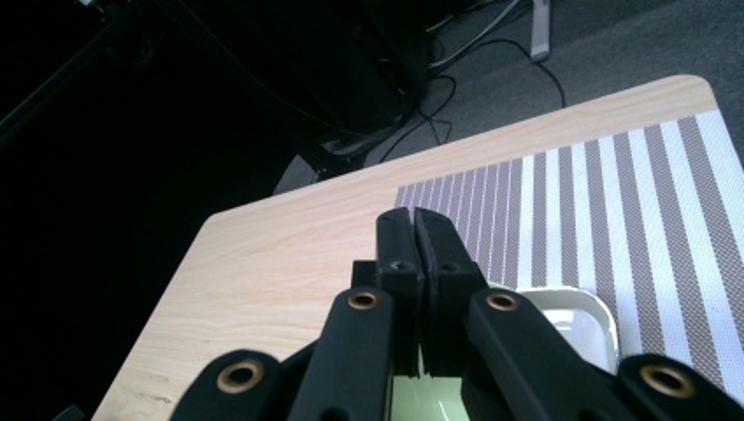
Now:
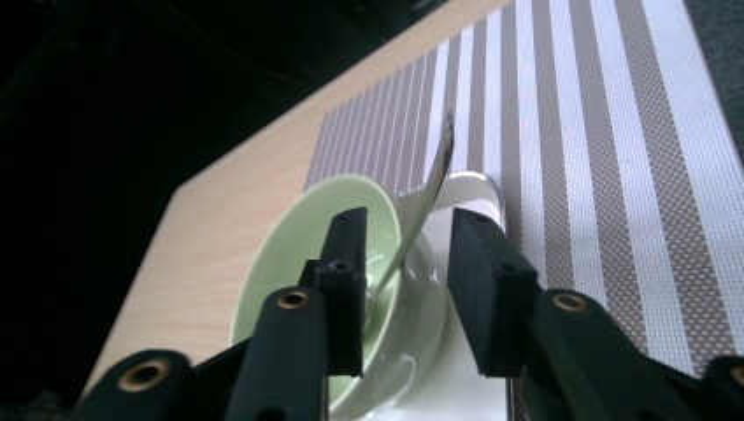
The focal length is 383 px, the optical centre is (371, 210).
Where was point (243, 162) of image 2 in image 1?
[298, 208]
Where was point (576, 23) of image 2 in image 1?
[658, 179]
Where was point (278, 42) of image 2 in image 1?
[303, 79]
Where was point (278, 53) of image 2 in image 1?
[301, 89]
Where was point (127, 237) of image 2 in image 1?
[129, 247]
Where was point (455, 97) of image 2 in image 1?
[544, 210]
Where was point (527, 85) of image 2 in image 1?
[616, 219]
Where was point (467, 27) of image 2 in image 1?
[552, 149]
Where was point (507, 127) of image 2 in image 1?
[600, 251]
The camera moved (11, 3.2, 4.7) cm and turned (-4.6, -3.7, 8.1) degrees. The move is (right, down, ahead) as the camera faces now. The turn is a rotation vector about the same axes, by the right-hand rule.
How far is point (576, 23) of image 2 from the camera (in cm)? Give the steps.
Match in image 1: (658, 179)
Lens distortion: small
With the camera's turn undone = (658, 179) rotated by (4.6, 3.7, -8.1) degrees = (693, 100)
Parallax in x = 693 − 576 = 117 px
Pixels from centre = 693 − 371 = 322 px
Depth = (focal length × move right − pixels from centre × move ahead) / parallax = (383 × 11 − 322 × 4.7) / 117 = (4213 − 1513.4) / 117 = 2699.6 / 117 = 23.1 cm
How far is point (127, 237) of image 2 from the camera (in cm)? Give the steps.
Match in image 1: (129, 247)
Lens distortion: small
With the camera's turn undone = (129, 247) rotated by (4.6, 3.7, -8.1) degrees = (169, 246)
Parallax in x = 169 − 127 = 42 px
Pixels from centre = 169 − 371 = -202 px
Depth = (focal length × move right − pixels from centre × move ahead) / parallax = (383 × 11 − (-202) × 4.7) / 42 = (4213 − (-949.4)) / 42 = 5162.4 / 42 = 122.9 cm
